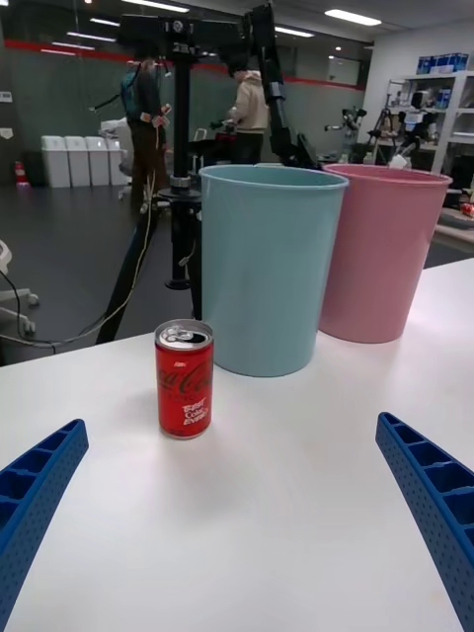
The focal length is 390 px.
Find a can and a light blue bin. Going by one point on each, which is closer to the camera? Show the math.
Can: pixel (185, 378), depth ≈ 33.3 cm
Light blue bin: pixel (264, 268), depth ≈ 39.5 cm
Compare the depths: 33.3 < 39.5
Closer to the camera: can
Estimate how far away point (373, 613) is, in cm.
23.2
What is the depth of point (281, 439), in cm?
36.8
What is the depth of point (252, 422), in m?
0.390
